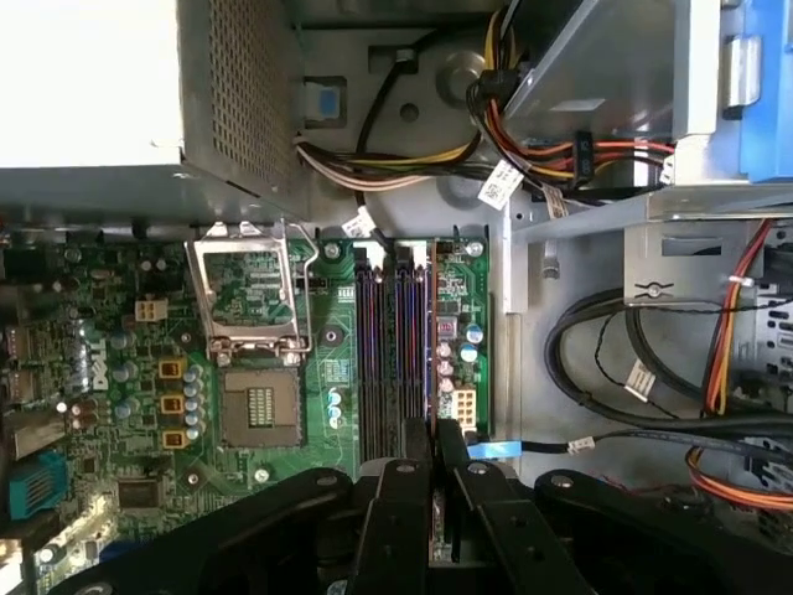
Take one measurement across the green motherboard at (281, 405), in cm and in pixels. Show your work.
Physical size: about 23.4 cm
Opposite edges: (19, 418), (488, 395)
Apparent size = sqrt((488 - 19)^2 + (418 - 395)^2) = 470 px
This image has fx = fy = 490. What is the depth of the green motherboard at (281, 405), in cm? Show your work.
Distance from the camera = focal length * physical size / apparent size = 490 * 23.4 / 470 = 24.4 cm
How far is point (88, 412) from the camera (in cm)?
25.3
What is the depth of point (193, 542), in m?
0.09
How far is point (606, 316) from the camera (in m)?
0.26
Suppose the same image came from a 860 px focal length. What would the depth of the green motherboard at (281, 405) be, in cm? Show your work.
Distance from the camera = focal length * physical size / apparent size = 860 * 23.4 / 470 = 42.8 cm
